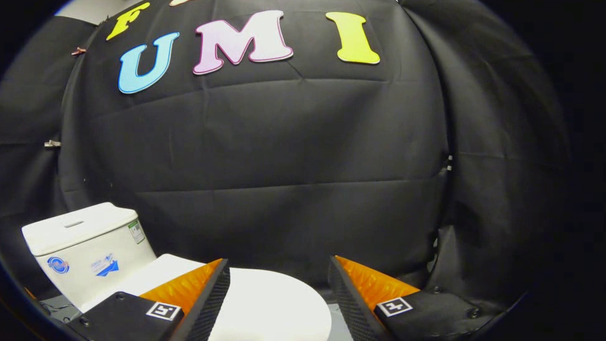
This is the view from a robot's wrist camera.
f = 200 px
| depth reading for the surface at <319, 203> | 649 mm |
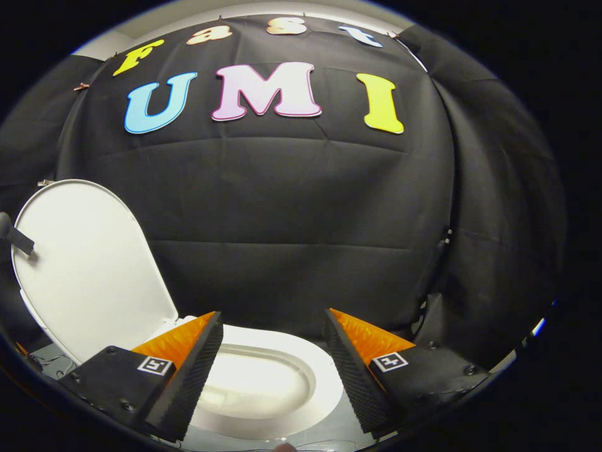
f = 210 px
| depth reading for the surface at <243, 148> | 587 mm |
